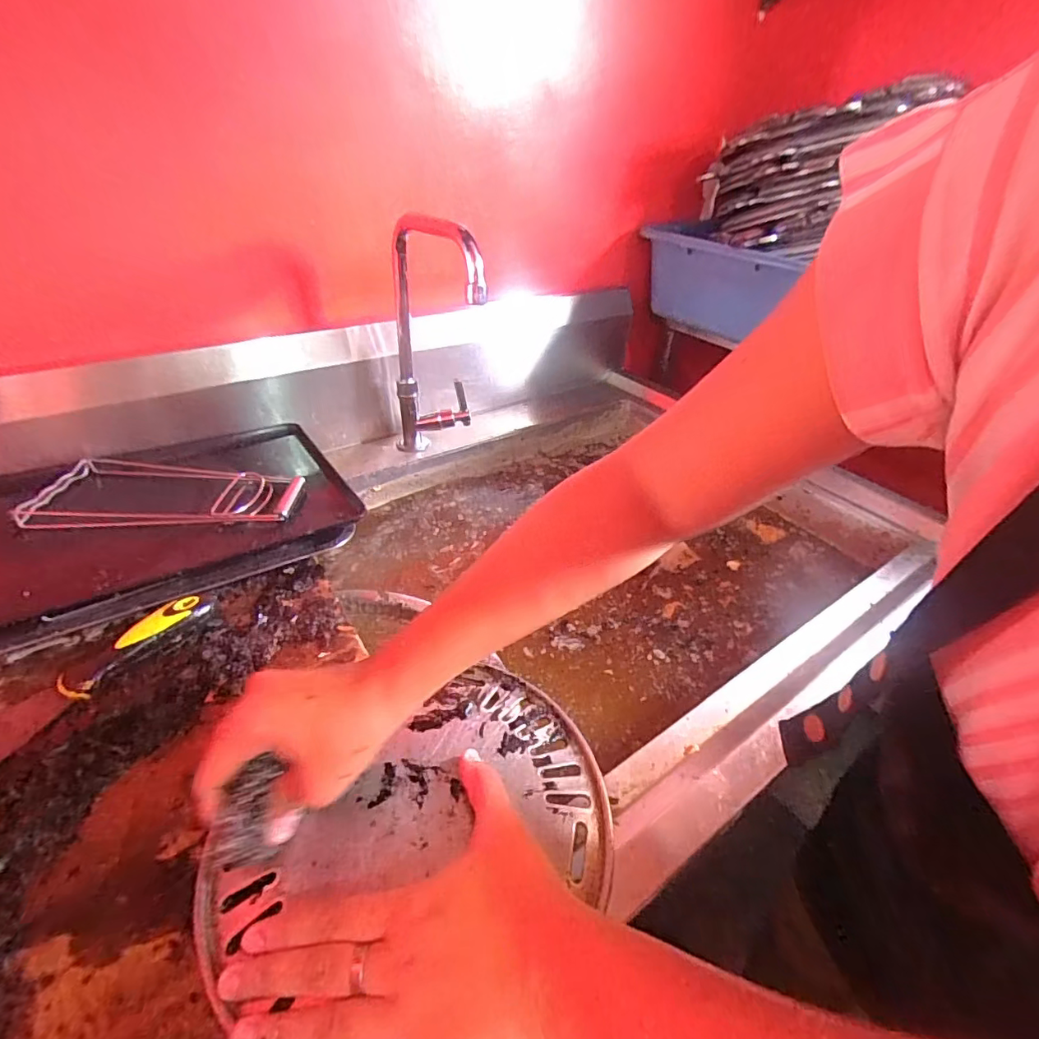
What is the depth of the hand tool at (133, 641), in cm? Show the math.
Opposite edges: (59, 694), (209, 597)
True size across the view ≈ 14.1 cm
Size in the image = sqrt((209 - 59)^2 + (694 - 597)^2) = 179 px
Focal length ≈ 510 px
Depth = focal length * true size / size in the image = 510 * 14.1 / 179 = 40.2 cm
